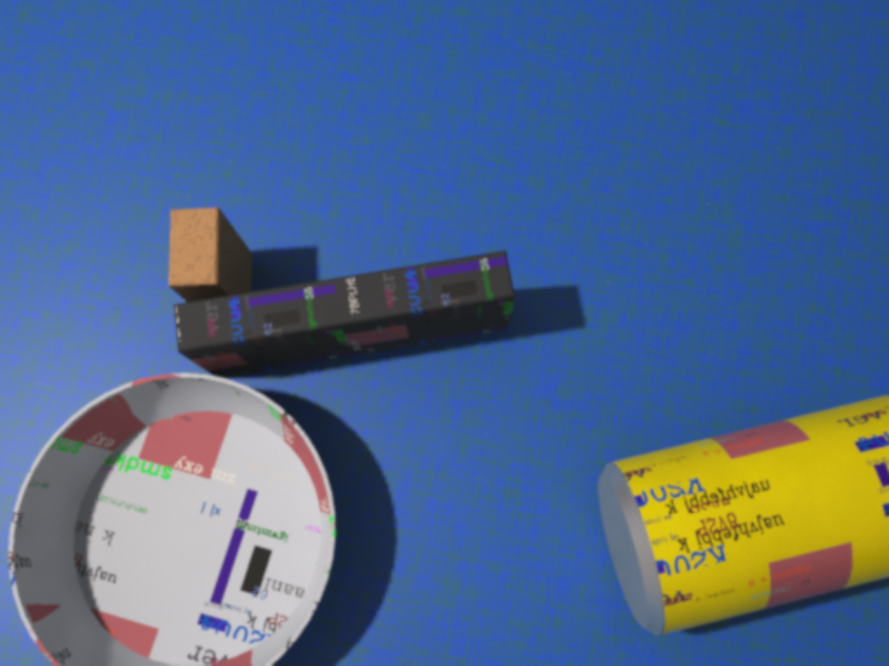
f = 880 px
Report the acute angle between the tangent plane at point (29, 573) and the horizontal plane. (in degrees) about 81 degrees
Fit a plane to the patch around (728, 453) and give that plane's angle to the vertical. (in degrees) about 40 degrees
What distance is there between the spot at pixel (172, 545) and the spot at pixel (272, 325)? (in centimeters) about 11 centimeters
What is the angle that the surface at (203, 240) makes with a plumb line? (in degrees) about 90 degrees
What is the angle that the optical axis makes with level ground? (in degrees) about 77 degrees
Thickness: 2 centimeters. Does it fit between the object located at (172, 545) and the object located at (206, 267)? yes
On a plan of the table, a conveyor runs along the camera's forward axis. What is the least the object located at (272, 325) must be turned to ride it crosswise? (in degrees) about 9 degrees
